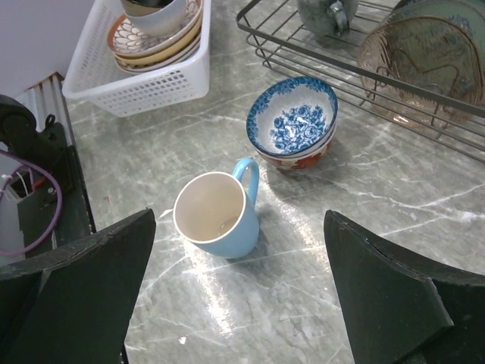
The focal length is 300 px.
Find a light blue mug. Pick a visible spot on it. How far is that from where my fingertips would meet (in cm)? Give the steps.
Where the fingertips would meet: pixel (237, 217), depth ≈ 14.9 cm
Light blue mug: pixel (214, 214), depth ≈ 38.2 cm
Ahead = object depth - fingertip depth = 38.2 - 14.9 = 23.3 cm
Right of the fingertips ≈ -3.7 cm
Down from the fingertips ≈ 2.5 cm
Total distance = √(ahead² + right² + down²) = √(23.3² + (-3.7)² + 2.5²) = 23.7 cm
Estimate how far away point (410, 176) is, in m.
0.378
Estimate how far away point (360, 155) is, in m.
0.411
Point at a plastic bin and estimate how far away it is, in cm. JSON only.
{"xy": [95, 80], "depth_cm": 56.2}
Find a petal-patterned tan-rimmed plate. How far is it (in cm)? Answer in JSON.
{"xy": [129, 42], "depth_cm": 60.7}
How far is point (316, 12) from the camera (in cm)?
45.6
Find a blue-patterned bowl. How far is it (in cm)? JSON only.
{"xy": [293, 114], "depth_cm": 42.4}
